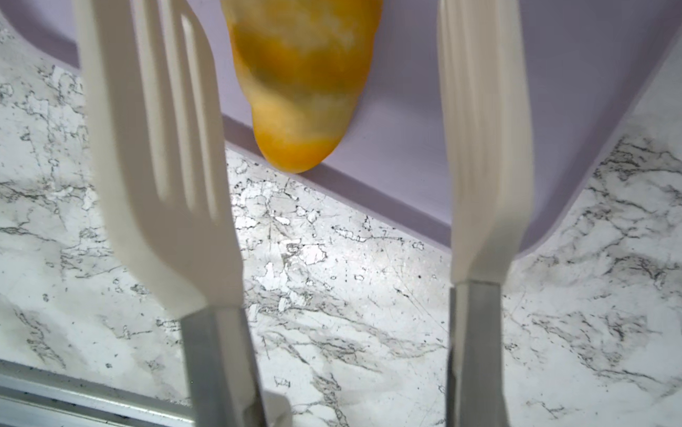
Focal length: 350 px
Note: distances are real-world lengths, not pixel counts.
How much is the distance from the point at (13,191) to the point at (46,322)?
Roughly 7.4 centimeters.
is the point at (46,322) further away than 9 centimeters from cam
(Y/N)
Y.
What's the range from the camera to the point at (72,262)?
Roughly 20.3 centimeters.
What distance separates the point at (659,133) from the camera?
Roughly 15.8 centimeters.
